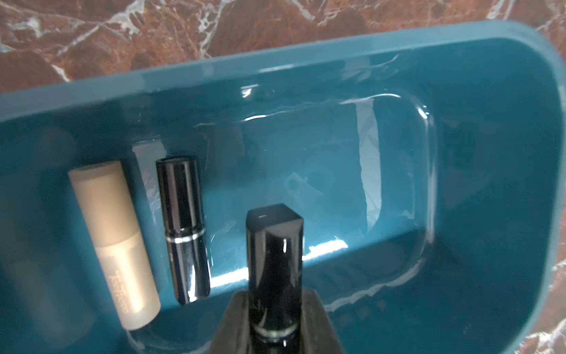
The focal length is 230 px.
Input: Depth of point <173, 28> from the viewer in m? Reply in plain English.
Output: 0.114 m from the camera.
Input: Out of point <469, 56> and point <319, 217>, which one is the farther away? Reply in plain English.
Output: Point <319, 217> lies farther out.
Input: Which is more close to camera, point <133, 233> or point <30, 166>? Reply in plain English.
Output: Point <30, 166> is nearer the lens.
